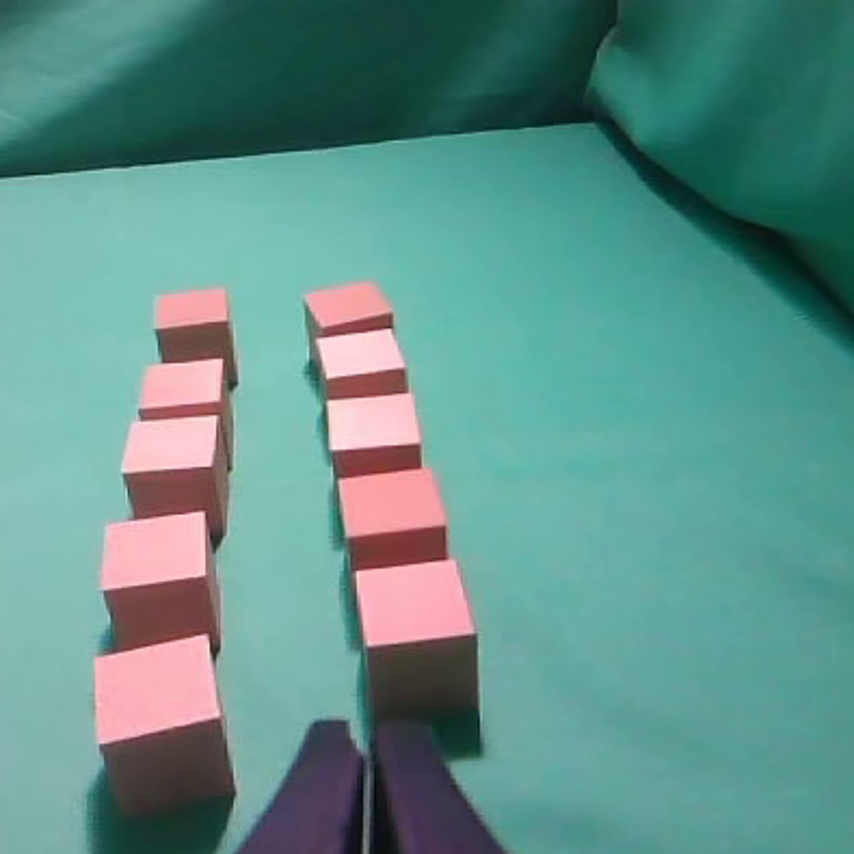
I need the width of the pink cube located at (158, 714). 2.9cm
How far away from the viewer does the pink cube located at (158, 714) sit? 25.4cm
